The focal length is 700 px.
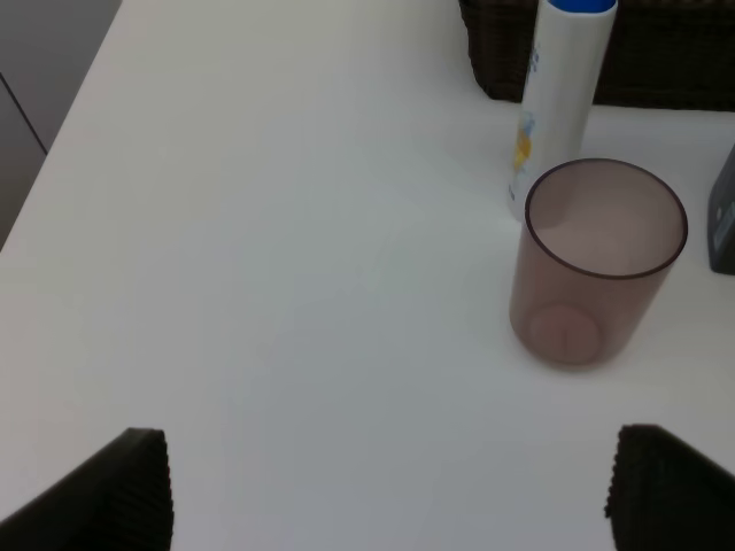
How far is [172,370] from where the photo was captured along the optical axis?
37.1 centimetres

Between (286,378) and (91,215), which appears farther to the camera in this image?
(91,215)

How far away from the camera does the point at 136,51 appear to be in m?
0.529

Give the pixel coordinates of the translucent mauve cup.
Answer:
[597, 263]

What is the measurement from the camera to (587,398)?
0.352 metres

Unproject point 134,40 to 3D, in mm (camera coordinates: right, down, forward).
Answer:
(-176, -177, 536)

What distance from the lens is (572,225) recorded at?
34.6 centimetres

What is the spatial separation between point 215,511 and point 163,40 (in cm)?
36.4

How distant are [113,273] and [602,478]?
0.939 ft

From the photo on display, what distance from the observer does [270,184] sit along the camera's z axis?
0.446m

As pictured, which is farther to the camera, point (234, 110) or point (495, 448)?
point (234, 110)

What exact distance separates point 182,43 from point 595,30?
13.09 inches

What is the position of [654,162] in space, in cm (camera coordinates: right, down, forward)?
(18.2, -7.0, 44.6)

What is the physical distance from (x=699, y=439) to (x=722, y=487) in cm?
28.0

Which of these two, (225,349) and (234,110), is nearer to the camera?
(225,349)

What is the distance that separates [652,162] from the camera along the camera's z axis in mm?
446

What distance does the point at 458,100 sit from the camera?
48.3 cm

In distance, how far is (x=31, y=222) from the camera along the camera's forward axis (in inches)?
17.17
